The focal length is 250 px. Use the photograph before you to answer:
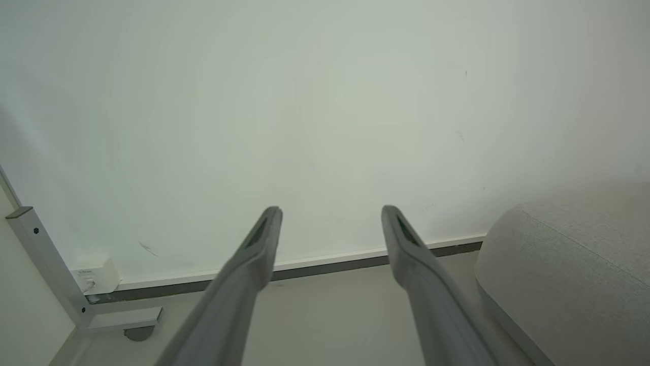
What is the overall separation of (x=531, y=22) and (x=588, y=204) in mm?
470

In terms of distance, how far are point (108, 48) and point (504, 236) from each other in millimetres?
926

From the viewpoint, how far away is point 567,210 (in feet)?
1.582

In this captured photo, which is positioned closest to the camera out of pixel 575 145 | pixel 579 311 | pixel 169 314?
pixel 579 311

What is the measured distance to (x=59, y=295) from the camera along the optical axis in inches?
19.66

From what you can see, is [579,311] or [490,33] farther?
[490,33]

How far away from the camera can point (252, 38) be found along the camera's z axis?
51.1 cm

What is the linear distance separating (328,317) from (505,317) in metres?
0.426

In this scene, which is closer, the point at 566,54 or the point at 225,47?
the point at 225,47

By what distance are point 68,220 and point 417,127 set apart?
0.925 metres

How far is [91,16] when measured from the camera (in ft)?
1.450

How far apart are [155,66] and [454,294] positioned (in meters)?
0.648

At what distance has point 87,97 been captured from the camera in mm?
495

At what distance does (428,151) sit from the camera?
69.4 centimetres

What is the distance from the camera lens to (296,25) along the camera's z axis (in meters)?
0.515

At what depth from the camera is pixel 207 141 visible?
578 mm

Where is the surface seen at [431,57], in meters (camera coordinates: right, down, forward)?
(0.259, -0.329, 0.590)

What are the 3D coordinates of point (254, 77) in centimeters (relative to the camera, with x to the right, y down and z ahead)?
(-15.4, -25.7, 54.1)

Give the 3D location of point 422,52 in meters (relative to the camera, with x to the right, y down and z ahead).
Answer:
(0.232, -0.337, 0.581)

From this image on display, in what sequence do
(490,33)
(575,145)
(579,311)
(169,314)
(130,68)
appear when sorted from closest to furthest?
(579,311) < (130,68) < (490,33) < (169,314) < (575,145)

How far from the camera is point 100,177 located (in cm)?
56.4

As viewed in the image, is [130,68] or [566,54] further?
[566,54]

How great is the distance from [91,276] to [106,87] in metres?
0.473
